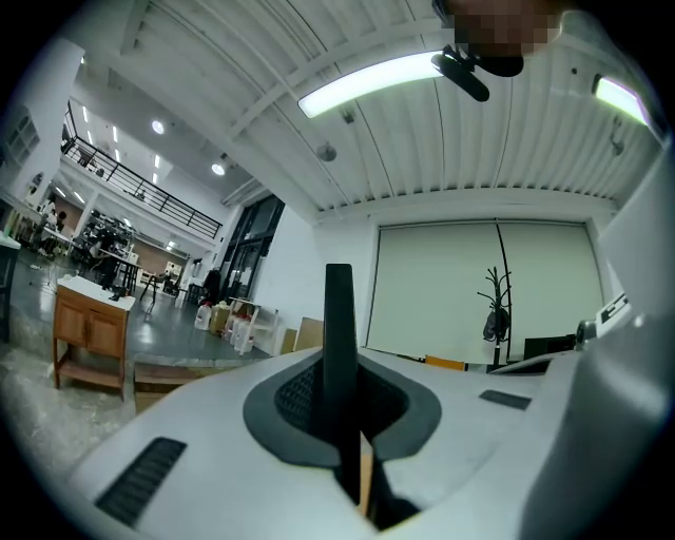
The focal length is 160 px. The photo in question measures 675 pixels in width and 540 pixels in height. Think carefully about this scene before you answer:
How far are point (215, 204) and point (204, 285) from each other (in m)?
3.650

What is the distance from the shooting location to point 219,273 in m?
4.718

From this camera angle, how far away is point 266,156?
5.911 ft

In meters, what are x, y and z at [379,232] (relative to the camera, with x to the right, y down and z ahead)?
(0.690, -0.614, 2.510)

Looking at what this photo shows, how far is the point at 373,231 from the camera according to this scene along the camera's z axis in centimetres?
237.4

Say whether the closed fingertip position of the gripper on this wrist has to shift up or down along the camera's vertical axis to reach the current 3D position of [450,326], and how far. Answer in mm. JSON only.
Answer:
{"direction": "down", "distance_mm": 610}

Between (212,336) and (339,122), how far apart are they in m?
3.474

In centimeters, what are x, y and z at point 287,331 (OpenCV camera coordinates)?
(-78.6, 98.4, 240.0)

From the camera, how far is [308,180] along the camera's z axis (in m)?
2.224

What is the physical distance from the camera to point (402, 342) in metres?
1.806

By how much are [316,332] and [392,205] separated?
2.160 metres

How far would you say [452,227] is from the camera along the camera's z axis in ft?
6.403

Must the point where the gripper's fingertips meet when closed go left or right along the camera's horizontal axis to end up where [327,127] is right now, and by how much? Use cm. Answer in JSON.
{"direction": "left", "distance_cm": 10.6}

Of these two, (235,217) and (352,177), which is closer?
(352,177)

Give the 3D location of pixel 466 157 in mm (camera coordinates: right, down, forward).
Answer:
(1492, -1296, 1300)

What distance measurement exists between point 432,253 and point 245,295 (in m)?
4.246

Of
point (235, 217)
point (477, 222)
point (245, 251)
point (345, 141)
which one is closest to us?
point (345, 141)

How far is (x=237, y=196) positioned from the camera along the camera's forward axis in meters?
5.581

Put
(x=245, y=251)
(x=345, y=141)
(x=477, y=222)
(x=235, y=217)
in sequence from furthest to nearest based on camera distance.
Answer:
(x=235, y=217), (x=245, y=251), (x=477, y=222), (x=345, y=141)

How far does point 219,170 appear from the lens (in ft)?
14.726

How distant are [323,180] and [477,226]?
2319 millimetres

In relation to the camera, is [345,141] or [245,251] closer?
[345,141]

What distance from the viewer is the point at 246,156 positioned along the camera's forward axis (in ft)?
5.244

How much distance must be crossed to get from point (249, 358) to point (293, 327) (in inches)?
31.69

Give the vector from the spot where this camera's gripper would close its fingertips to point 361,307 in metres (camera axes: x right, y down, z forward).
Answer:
(0.309, 0.428, 1.908)

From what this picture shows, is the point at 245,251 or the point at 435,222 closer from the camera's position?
the point at 435,222

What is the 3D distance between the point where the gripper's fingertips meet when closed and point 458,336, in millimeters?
2101
